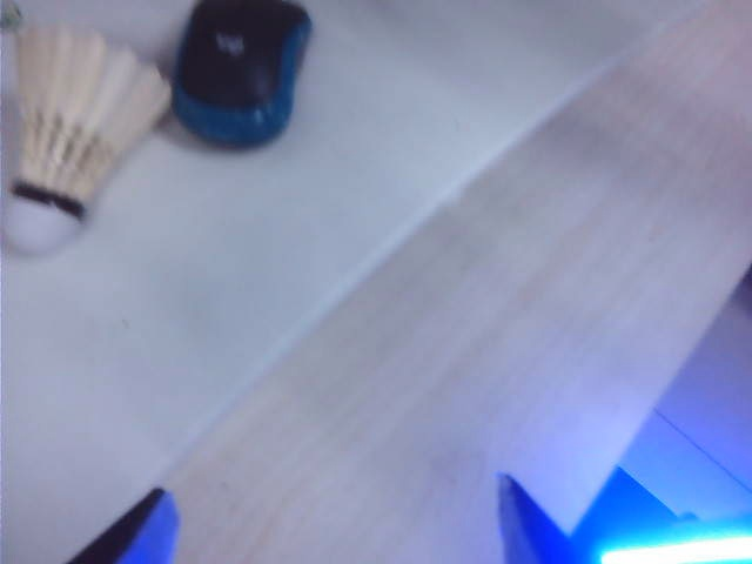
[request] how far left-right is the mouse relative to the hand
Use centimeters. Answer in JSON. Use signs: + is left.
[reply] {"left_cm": 5.6}
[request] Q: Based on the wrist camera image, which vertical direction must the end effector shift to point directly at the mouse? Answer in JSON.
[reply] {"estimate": "up"}
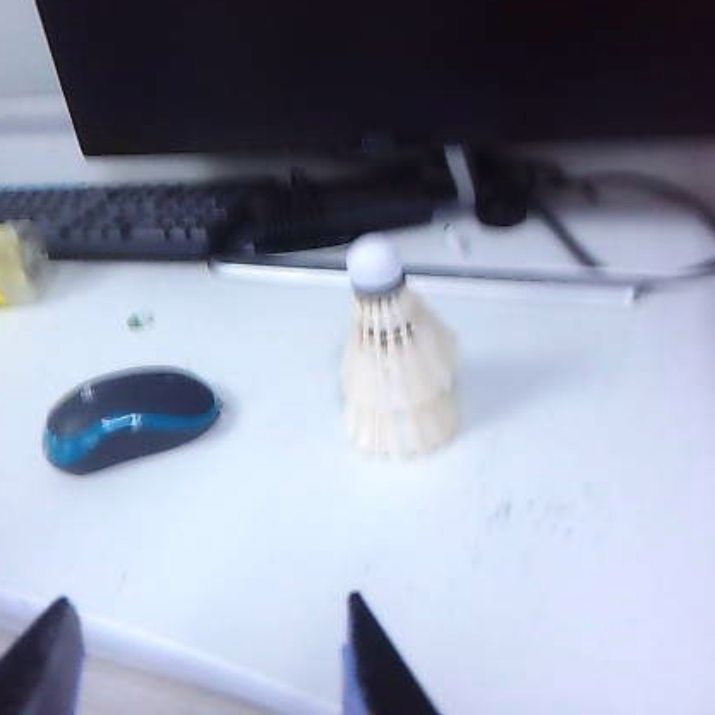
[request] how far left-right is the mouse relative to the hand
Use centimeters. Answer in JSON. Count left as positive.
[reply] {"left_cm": 8.4}
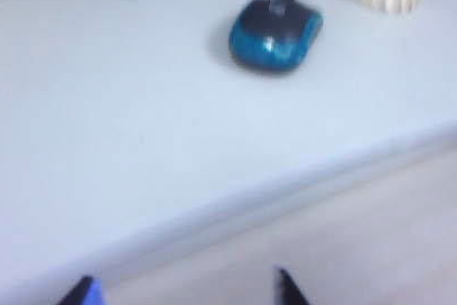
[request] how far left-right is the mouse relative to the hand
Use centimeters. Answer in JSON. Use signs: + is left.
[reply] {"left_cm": -3.1}
